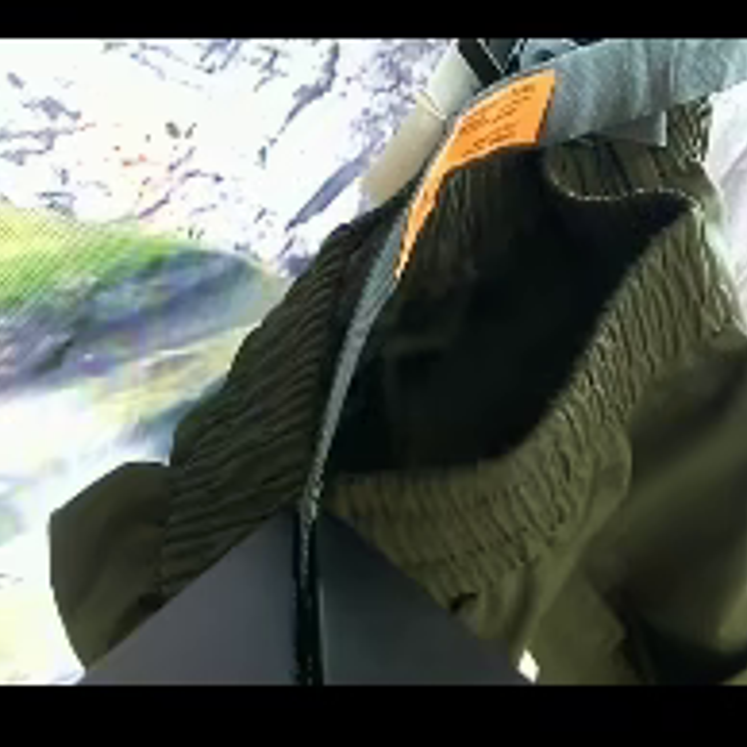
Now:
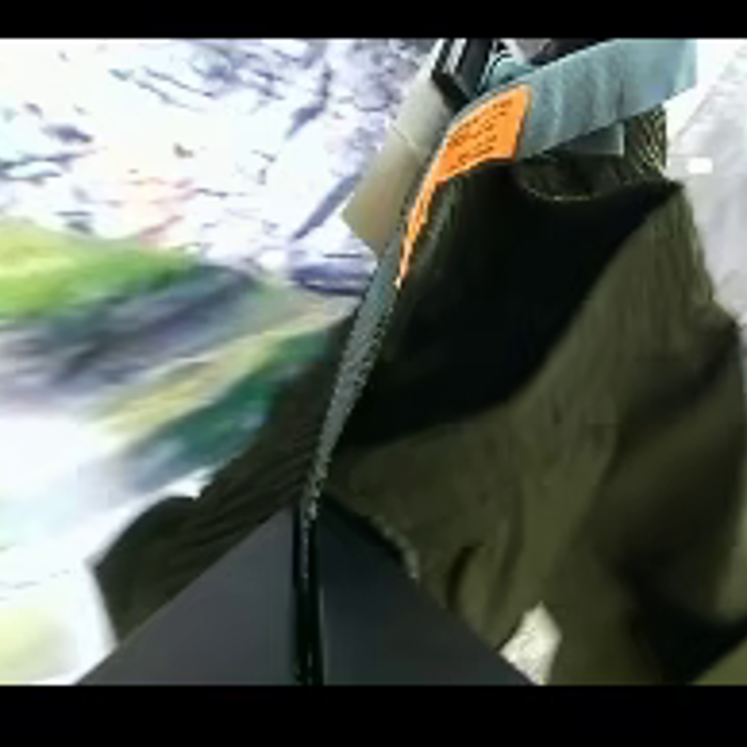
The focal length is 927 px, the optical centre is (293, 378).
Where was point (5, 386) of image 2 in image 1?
out of view
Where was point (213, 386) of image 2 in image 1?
[203, 379]
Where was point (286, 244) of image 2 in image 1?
[284, 232]
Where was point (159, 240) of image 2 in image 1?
[147, 225]
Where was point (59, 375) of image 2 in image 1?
[34, 366]
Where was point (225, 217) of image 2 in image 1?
[219, 202]
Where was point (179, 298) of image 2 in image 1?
[166, 287]
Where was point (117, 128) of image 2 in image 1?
[106, 103]
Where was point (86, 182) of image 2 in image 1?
[70, 161]
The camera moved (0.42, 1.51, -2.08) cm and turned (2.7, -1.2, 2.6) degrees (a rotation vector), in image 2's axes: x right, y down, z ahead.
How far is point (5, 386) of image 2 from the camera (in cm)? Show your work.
Match in image 1: out of view, so can't triangulate
Depth by eye ≈ 30.4 cm
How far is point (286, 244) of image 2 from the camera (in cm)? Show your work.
Match in image 1: (284, 232)
Lens distortion: small
With the camera's turn undone = (284, 232) rotated by (-2.7, 1.2, -2.6) degrees = (298, 277)
Shift in y = 277 - 244 = 33 px
Pixels from centre = 277 - 378 = -101 px
Depth = (focal length * move down - pixels from centre * move ahead) / shift = (927 * 1.51 - (-101) * (-2.08)) / 33 = (1399.77 - 210.08) / 33 = 1189.69 / 33 = 36.1 cm
